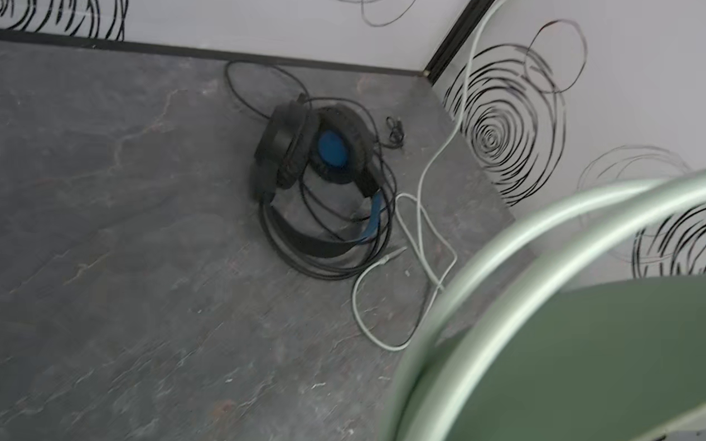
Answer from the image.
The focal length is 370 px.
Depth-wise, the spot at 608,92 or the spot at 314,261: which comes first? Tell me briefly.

Should be the spot at 314,261.

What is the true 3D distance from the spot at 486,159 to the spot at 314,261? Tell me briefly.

Approximately 21.6 in.

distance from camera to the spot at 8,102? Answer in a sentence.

The depth is 16.5 in.

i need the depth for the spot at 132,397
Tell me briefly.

13.0 in, roughly.

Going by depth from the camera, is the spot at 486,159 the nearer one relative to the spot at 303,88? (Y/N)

N

